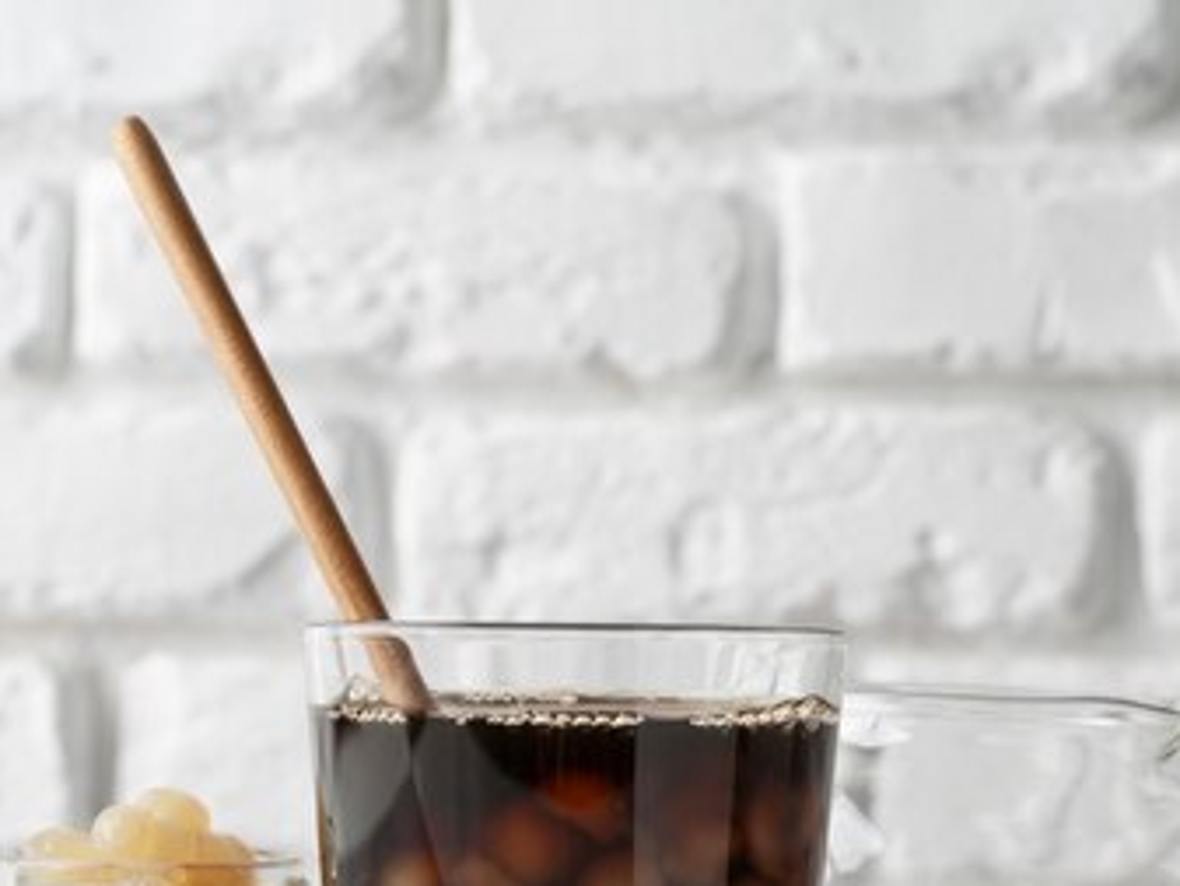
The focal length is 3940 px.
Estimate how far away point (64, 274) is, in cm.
110.1
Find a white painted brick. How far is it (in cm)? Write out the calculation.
Position in the image: (754, 516)
Endpoints: (397, 509), (1097, 516)
Span in the image = sqrt((1097 - 397)^2 + (516 - 509)^2) = 700 px
True span ≈ 19.2 cm
Depth = focal length * true span / span in the image = 3940 * 19.2 / 700 = 108.1 cm
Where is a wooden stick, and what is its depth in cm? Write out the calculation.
Position in the image: (260, 397)
Endpoints: (120, 124), (414, 705)
Span in the image = sqrt((414 - 120)^2 + (705 - 124)^2) = 651 px
True span ≈ 10.9 cm
Depth = focal length * true span / span in the image = 3940 * 10.9 / 651 = 66.0 cm
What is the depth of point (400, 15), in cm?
108.6
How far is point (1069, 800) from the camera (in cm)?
73.7
